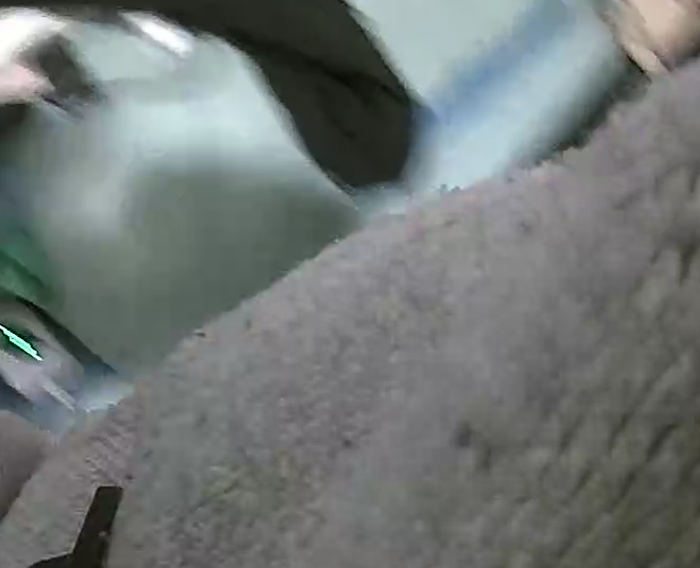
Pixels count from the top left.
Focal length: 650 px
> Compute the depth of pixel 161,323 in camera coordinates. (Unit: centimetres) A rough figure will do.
52 cm or so.
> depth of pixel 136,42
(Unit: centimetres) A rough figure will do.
Roughly 50 cm from the viewpoint.
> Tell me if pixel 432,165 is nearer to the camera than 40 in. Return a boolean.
True
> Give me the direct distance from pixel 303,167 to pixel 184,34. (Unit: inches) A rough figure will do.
Best guess: 6 in.
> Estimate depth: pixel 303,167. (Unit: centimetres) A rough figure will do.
Its depth is about 54 cm.
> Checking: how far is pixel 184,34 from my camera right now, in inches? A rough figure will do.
The depth is 20 in.
